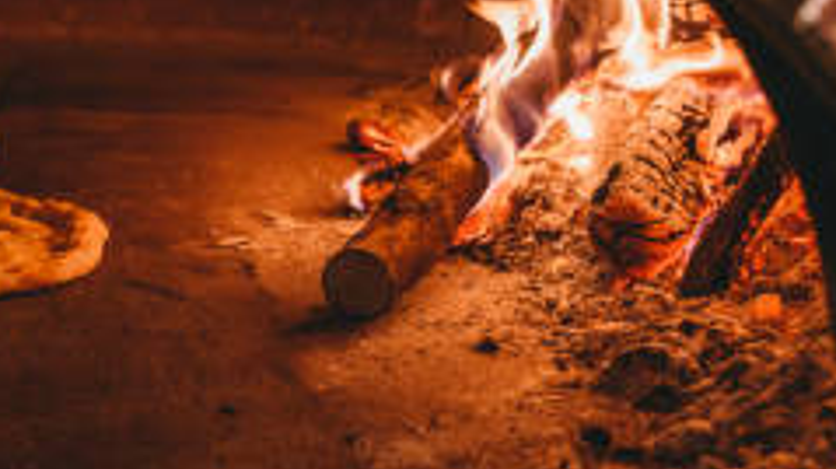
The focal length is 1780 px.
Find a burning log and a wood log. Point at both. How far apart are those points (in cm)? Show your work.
Burning log: pixel (407, 229), depth ~ 138.5 cm
Wood log: pixel (655, 183), depth ~ 142.4 cm
Gap in the image plane ~ 20.4 cm
Depth gap = 142.4 - 138.5 = 3.9 cm
Distance = sqrt(gap in the image plane**2 + depth gap**2) = sqrt(20.4**2 + 3.9**2) = 20.8 cm
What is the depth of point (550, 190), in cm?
148.4
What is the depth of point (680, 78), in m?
1.50
